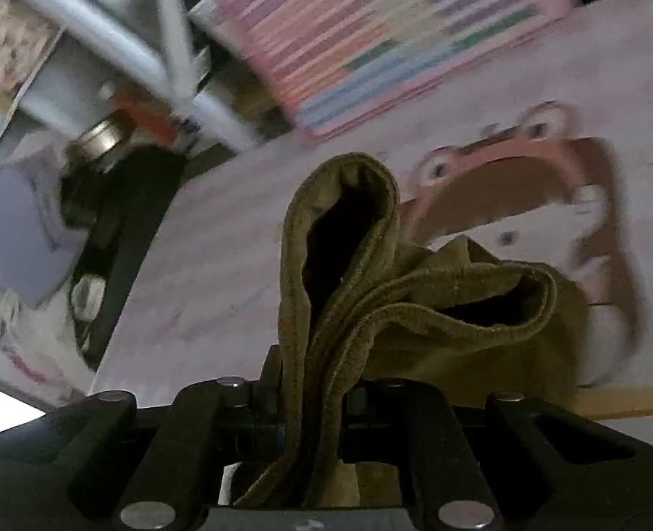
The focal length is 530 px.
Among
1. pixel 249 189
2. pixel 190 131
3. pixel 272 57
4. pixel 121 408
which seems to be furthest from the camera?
pixel 190 131

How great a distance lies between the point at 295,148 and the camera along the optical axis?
0.606 metres

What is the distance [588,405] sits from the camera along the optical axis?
24.2cm

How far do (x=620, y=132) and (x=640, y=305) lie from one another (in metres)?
0.120

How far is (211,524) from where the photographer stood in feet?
0.181

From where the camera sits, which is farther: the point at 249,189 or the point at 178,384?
the point at 249,189

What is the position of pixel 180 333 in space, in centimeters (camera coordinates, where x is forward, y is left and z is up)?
(58.3, 16.1, -7.7)

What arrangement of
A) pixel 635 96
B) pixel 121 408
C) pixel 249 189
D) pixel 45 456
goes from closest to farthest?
pixel 45 456 → pixel 121 408 → pixel 635 96 → pixel 249 189

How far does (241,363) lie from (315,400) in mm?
388

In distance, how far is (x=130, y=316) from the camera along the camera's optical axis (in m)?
0.716

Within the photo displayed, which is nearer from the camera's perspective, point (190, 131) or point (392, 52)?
point (392, 52)

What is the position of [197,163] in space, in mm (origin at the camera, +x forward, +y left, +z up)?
(847, 208, 164)

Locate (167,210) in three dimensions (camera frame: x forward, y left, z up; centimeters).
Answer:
(82.5, 25.0, 8.5)

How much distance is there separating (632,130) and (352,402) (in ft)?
0.964

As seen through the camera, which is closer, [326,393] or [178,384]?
[326,393]

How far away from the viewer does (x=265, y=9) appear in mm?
500

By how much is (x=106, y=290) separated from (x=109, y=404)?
0.713m

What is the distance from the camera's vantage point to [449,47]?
0.439 m

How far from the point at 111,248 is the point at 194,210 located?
16.1 cm

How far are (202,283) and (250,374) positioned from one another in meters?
0.185

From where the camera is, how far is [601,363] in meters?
0.248

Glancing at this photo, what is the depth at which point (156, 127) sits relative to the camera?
2.519 ft

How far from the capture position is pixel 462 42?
0.430 meters
